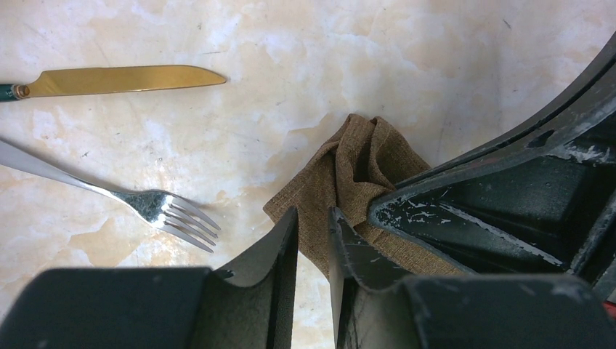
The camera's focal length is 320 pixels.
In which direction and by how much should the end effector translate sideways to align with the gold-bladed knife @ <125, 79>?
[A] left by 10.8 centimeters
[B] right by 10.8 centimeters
[A] left by 10.8 centimeters
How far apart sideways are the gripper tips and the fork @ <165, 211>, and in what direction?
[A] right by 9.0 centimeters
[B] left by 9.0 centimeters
[B] left by 9.0 centimeters
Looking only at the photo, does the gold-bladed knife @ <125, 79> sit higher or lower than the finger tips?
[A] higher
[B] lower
[A] higher
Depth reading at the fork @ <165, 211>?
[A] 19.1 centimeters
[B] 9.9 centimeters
[A] 19.1 centimeters
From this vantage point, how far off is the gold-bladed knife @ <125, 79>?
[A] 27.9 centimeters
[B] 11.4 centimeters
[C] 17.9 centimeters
[C] 17.9 centimeters
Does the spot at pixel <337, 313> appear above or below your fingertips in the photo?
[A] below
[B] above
[A] below
